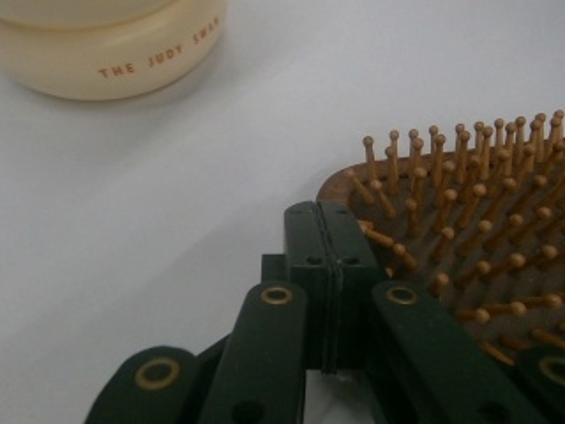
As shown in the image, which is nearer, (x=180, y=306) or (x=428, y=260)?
(x=428, y=260)

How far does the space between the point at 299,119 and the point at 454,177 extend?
0.08 m

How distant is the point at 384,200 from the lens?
10.2 cm

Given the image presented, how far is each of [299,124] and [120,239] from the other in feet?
0.27

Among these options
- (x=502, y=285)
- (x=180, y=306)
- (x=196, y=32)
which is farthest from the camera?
(x=196, y=32)

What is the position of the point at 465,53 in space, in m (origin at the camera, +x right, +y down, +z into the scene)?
(0.089, -0.077, 0.186)

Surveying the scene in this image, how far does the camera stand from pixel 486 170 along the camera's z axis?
9.8 cm

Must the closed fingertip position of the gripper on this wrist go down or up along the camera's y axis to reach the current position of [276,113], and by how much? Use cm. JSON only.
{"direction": "up", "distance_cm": 4.8}

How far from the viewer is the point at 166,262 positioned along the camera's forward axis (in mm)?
126

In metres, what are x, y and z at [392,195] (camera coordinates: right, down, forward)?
(0.030, -0.005, 0.104)

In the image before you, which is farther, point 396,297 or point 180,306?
point 180,306

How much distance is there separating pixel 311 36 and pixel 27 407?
18.3cm

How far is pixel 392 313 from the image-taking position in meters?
0.06

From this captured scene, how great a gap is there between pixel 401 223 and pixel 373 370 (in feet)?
0.13

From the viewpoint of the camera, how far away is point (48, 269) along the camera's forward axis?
0.402 feet

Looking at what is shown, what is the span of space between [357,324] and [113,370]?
76 millimetres

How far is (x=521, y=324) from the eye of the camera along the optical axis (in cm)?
8.4

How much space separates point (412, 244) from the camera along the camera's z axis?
9.7cm

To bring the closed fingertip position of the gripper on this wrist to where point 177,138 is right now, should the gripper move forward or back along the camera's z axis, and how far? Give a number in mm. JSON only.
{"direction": "forward", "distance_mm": 38}

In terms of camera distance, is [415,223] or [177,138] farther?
[177,138]

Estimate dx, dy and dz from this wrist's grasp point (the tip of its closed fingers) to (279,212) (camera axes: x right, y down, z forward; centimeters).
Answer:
(-0.9, -0.7, 2.4)

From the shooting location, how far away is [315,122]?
0.523 ft

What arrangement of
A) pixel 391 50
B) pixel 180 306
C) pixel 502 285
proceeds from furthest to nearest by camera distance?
1. pixel 391 50
2. pixel 180 306
3. pixel 502 285

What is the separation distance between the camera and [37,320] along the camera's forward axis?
115 millimetres

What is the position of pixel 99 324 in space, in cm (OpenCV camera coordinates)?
(-5.6, 3.4, 11.5)

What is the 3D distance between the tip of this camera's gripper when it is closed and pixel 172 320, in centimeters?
4.9

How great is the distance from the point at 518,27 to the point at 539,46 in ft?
0.05
